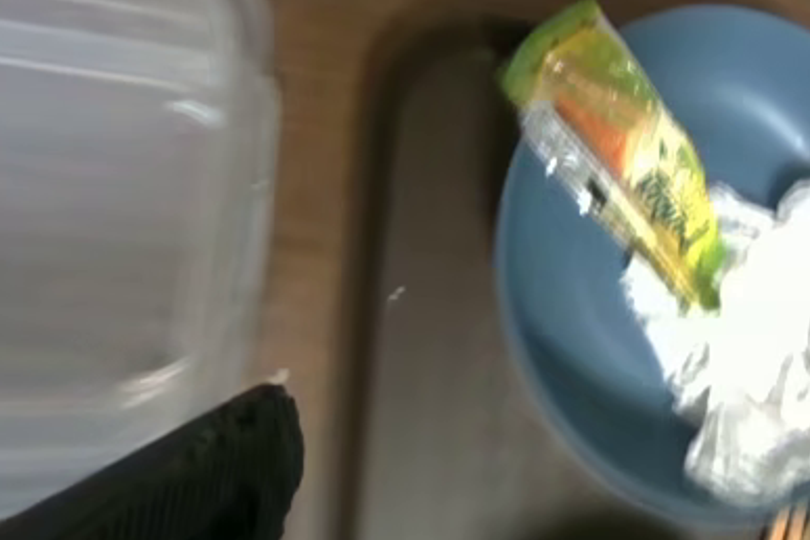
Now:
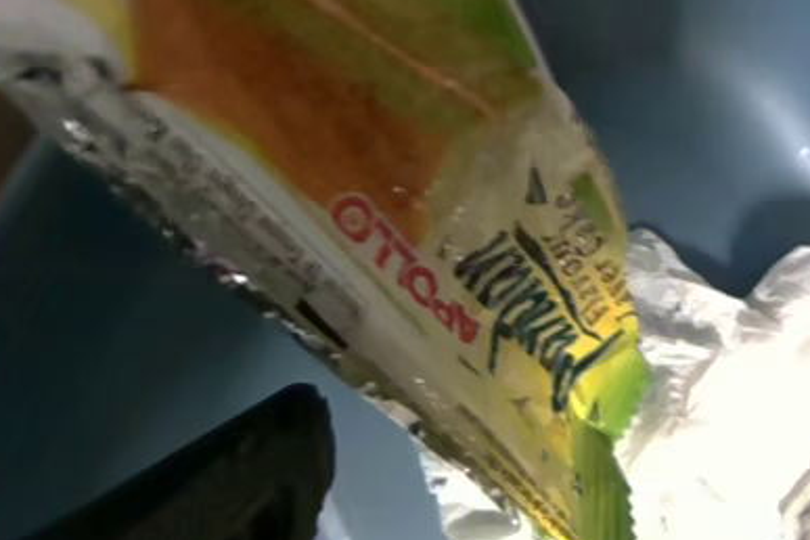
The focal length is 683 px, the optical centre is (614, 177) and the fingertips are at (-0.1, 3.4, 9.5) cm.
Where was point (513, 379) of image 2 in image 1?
[662, 238]
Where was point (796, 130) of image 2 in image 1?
[790, 129]
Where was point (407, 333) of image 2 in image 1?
[623, 205]
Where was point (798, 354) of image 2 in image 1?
[802, 233]
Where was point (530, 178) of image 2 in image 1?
[660, 146]
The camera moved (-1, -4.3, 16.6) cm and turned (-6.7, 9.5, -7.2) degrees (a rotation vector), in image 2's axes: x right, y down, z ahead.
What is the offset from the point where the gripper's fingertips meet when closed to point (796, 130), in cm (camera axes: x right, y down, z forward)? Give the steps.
Same point in image 1: (790, 129)
Lens distortion: small
With the camera's turn undone = (790, 129) rotated by (6.7, -9.5, 7.2) degrees = (684, 66)
Disparity in x = 684 - 796 = -112 px
Pixels from centre = 684 - 614 = 70 px
Depth = (focal length × move right - pixels from centre × move ahead) / disparity = (683 × (-1) - 70 × 16.6) / (-112) = (-683 - 1162) / (-112) = -1845 / (-112) = 16.5 cm
Right of the camera = (x - centre x) × depth / focal length = (796 - 614) × 16.5 / 683 = 4.4 cm
Down from the camera = (y - centre y) × depth / focal length = (130 - 177) × 16.5 / 683 = -1.1 cm
Offset = (right, down, depth) - fingertips = (4.4, -1.1, 16.5) - (-0.1, 3.4, 9.5) = (4.5, -4.5, 7.0) cm
Between the fingers? no
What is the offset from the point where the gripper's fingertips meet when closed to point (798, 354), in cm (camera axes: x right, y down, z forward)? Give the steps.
Same point in image 1: (802, 233)
Lens distortion: small
With the camera's turn undone = (802, 233) rotated by (6.7, -9.5, 7.2) degrees = (681, 168)
Disparity in y = 168 - 354 = -186 px
Pixels from centre = 168 - 177 = -9 px
Depth = (focal length × move down - pixels from centre × move ahead) / disparity = (683 × (-4.3) - (-9) × 16.6) / (-186) = (-2936.9 - (-149.4)) / (-186) = -2787.5 / (-186) = 15.0 cm
Right of the camera = (x - centre x) × depth / focal length = (798 - 614) × 15.0 / 683 = 4.0 cm
Down from the camera = (y - centre y) × depth / focal length = (354 - 177) × 15.0 / 683 = 3.9 cm
Offset = (right, down, depth) - fingertips = (4.0, 3.9, 15.0) - (-0.1, 3.4, 9.5) = (4.1, 0.5, 5.5) cm
Between the fingers? no
